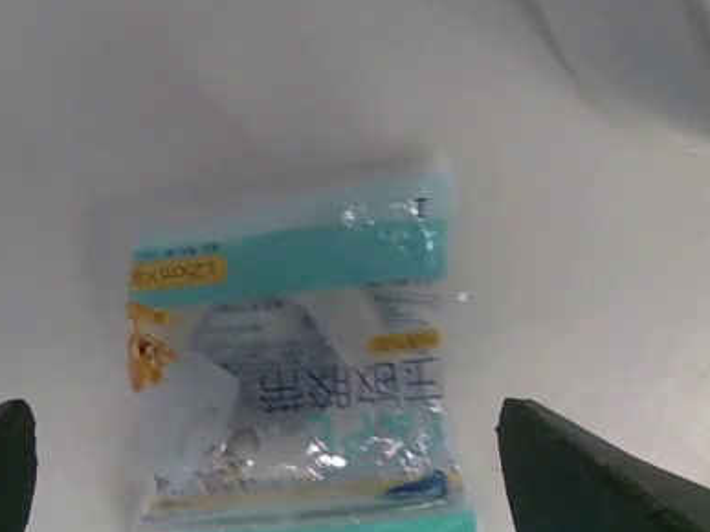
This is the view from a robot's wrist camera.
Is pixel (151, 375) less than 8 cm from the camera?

No

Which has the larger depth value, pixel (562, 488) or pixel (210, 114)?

Pixel (210, 114)

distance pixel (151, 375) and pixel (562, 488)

About 8.7 cm

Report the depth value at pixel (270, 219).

About 16.8 cm

